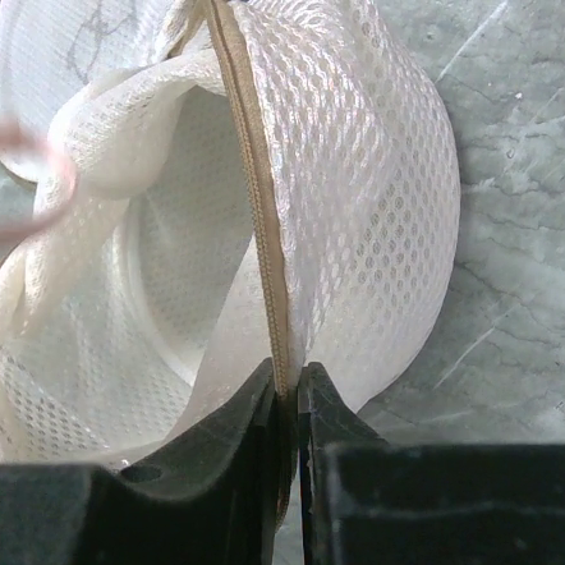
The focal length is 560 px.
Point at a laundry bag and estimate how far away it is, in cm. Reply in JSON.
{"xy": [293, 111], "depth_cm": 10.8}
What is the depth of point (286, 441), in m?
0.125
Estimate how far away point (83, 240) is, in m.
0.191
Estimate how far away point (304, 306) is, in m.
0.119
